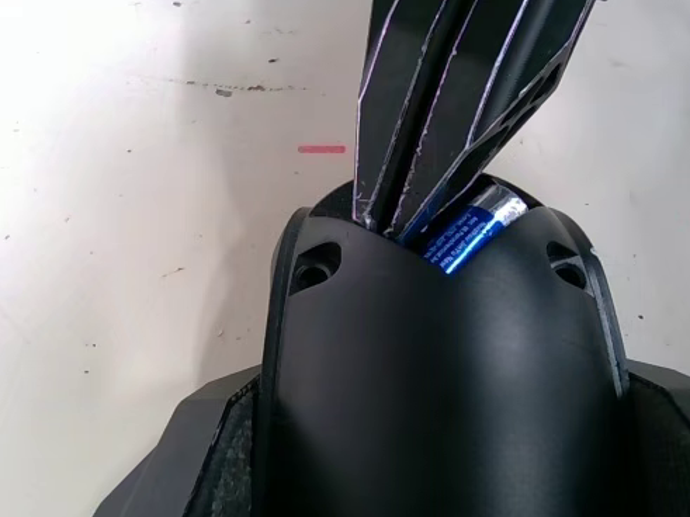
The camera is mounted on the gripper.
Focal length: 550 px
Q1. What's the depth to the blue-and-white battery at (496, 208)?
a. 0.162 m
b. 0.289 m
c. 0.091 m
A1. c. 0.091 m

